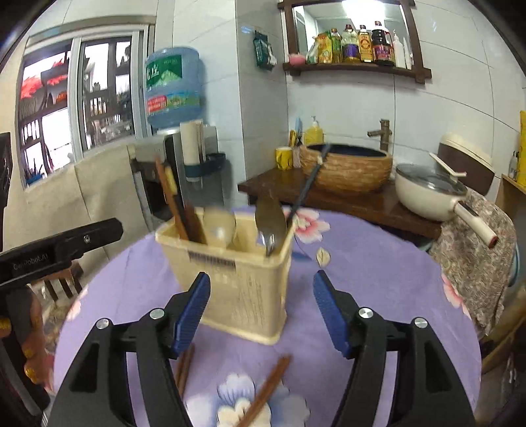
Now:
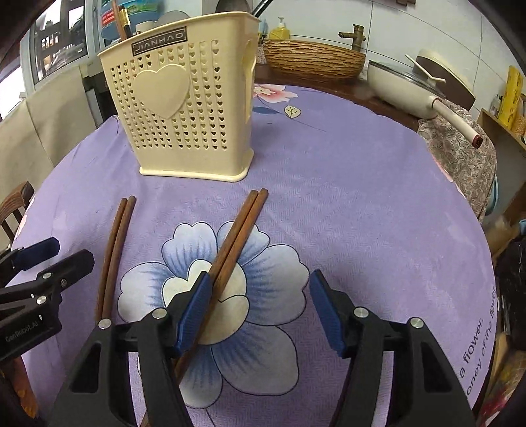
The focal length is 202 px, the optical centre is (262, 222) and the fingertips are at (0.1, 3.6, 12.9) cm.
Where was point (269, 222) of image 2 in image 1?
[291, 378]
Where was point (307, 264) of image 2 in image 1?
[311, 406]
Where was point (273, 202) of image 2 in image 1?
[296, 364]
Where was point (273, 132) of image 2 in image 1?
[304, 290]
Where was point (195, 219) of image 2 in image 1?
[240, 372]
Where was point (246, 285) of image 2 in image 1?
[270, 416]
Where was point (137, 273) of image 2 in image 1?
[199, 398]
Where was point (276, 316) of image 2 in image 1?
out of view
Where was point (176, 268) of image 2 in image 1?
[226, 400]
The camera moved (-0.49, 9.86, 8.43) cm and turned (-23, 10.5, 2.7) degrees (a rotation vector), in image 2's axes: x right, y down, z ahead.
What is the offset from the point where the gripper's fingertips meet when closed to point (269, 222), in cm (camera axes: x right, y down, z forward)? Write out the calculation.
In image 1: (291, 378)
Lens distortion: too large to triangulate
Depth ≈ 16.2 cm
Right of the camera = (x - centre x) × depth / focal length = (269 - 262) × 16.2 / 202 = 0.6 cm
Down from the camera = (y - centre y) × depth / focal length = (222 - 222) × 16.2 / 202 = 0.0 cm
Offset = (right, down, depth) - fingertips = (0.6, 0.0, 16.2) - (0.1, 3.6, 12.9) = (0.5, -3.6, 3.3) cm
Between the fingers? no
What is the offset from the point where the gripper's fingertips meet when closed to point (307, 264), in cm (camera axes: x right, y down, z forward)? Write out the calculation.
In image 1: (311, 406)
Lens distortion: too large to triangulate
Depth ≈ 13.8 cm
Right of the camera ≈ 3.2 cm
Down from the camera ≈ 3.0 cm
Offset = (right, down, depth) - fingertips = (3.2, 3.0, 13.8) - (0.1, 3.6, 12.9) = (3.1, -0.6, 0.9) cm
Between the fingers? maybe
